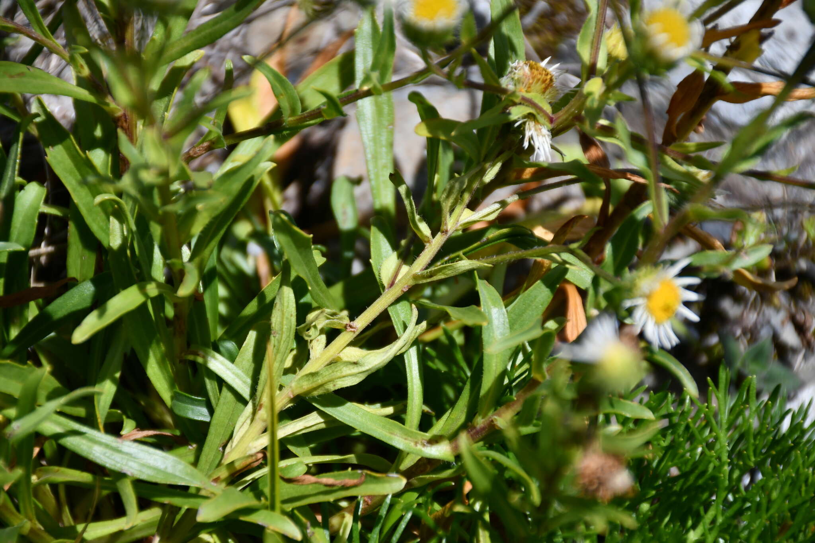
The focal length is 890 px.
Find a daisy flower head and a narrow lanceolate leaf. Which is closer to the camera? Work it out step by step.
Daisy flower head: pixel (540, 90), depth ≈ 16.9 cm
Narrow lanceolate leaf: pixel (375, 118), depth ≈ 19.8 cm
Comparison: 16.9 < 19.8
Closer to the camera: daisy flower head
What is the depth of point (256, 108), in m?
0.240
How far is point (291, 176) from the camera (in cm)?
25.1
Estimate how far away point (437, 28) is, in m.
0.143
